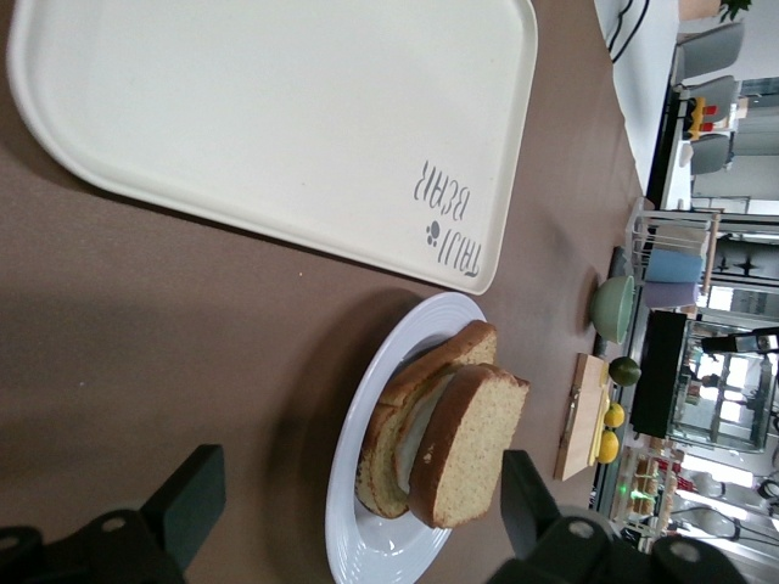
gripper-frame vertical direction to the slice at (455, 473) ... down
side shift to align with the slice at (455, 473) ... right 1.9 inches
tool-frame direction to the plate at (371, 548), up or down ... down
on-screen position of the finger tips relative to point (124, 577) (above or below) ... above
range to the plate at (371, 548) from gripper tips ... 6.9 inches
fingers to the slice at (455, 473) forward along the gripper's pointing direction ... 4.7 inches
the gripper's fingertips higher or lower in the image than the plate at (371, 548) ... higher
